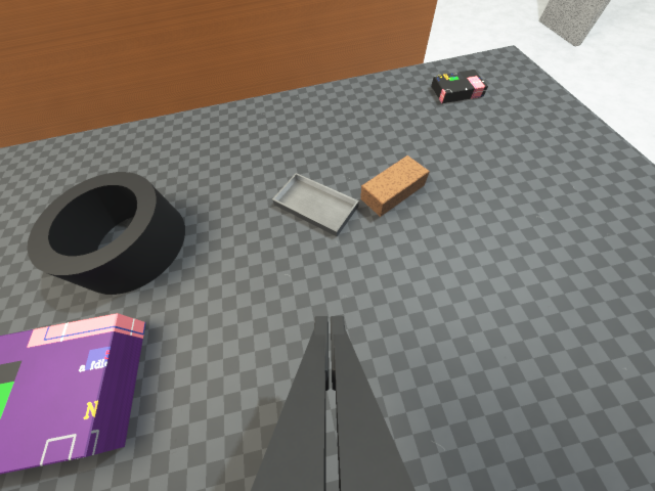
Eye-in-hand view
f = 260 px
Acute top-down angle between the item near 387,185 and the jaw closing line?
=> 36°
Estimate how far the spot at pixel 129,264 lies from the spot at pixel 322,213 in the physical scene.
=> 17.8 centimeters
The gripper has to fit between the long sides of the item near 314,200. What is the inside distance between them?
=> 4.0 centimeters
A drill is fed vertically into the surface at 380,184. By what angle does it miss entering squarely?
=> 0°
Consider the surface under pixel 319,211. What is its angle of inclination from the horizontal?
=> 0°
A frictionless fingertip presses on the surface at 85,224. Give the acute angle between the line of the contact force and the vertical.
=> 90°
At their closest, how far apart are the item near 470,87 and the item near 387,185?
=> 13.2 centimeters
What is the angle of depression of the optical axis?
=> 61°
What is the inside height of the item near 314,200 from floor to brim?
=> 0.8 centimeters
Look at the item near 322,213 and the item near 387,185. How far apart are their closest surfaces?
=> 0.8 centimeters
